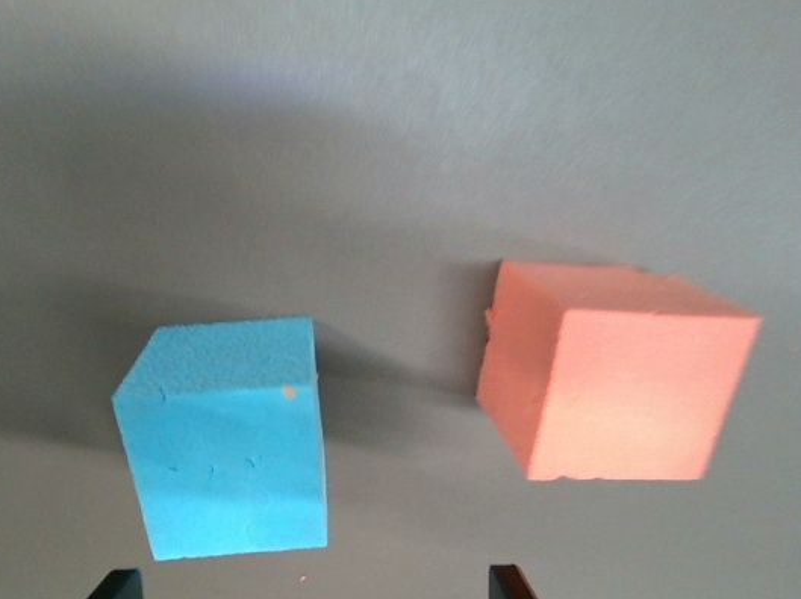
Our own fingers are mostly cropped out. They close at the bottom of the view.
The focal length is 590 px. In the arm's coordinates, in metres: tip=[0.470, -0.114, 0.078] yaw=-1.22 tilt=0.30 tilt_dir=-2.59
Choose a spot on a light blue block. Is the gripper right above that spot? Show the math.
Light blue block: pixel (217, 404)
Spot straight below the gripper: (316, 514)
Gap right in the image ~ -0.028 m
Gap up in the image ~ 0.041 m
Image right, in the arm's axes = (cos(yaw), sin(yaw)) = (cos(-1.22), sin(-1.22)) = (0.344, -0.939)
Image up, in the arm's axes = (-sin(yaw), cos(yaw)) = (0.939, 0.344)
Move = gap right * image right + gap up * image up = -0.028 * (0.344, -0.939) + 0.041 * (0.939, 0.344) = (0.029, 0.040) m
New position = tip + move = (0.470, -0.114) + (0.029, 0.040) = (0.499, -0.074) m
Distance to move = sqrt(0.029**2 + 0.040**2) = 0.049 m
Lined up (within 0.02 m)? 0.049 >= 0.02, so no
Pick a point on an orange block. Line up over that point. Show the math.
Orange block: pixel (613, 366)
Spot straight below the gripper: (316, 514)
Gap right in the image ~ 0.089 m
Gap up in the image ~ 0.049 m
Image right, in the arm's axes = (cos(yaw), sin(yaw)) = (cos(-1.22), sin(-1.22)) = (0.344, -0.939)
Image up, in the arm's axes = (-sin(yaw), cos(yaw)) = (0.939, 0.344)
Move = gap right * image right + gap up * image up = 0.089 * (0.344, -0.939) + 0.049 * (0.939, 0.344) = (0.077, -0.067) m
New position = tip + move = (0.470, -0.114) + (0.077, -0.067) = (0.547, -0.181) m
Distance to move = sqrt(0.077**2 + (-0.067)**2) = 0.102 m
Lined up already (within 0.02 m)? 0.102 >= 0.02, so no
